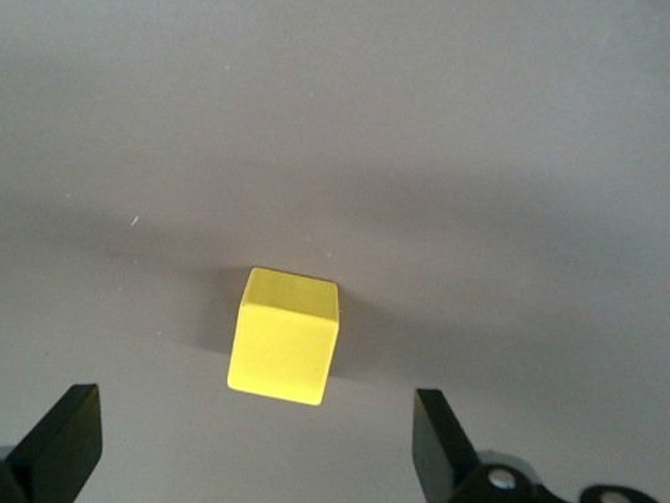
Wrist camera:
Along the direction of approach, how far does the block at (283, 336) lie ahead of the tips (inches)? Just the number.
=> 3.8
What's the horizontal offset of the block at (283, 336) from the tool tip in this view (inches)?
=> 0.2 right
